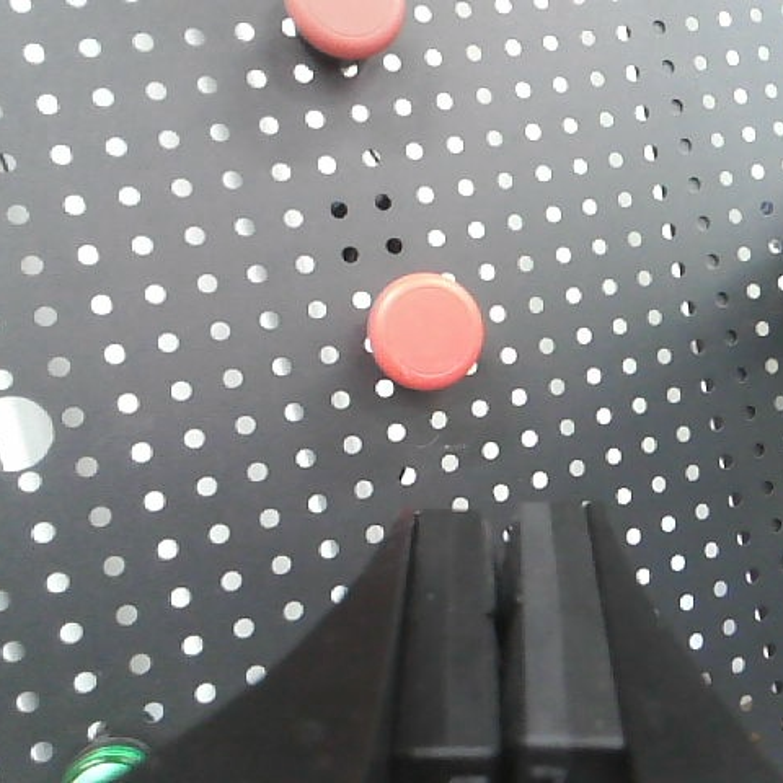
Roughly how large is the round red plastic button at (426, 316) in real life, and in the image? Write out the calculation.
Physical size ≈ 3.8 cm
Opposite edges: (426, 273), (426, 389)
Size in the image = 389 − 273 = 116 px
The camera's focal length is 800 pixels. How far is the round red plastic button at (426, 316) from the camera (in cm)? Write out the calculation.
Depth = focal length × physical size ÷ size in the image = 800 × 3.8 ÷ 116 = 26.2 cm
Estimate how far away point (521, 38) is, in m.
0.303
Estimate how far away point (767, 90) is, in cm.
34.3
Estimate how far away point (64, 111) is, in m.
0.253
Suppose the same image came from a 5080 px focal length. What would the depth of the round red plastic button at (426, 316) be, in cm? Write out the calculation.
Depth = focal length × physical size ÷ size in the image = 5080 × 3.8 ÷ 116 = 166.4 cm
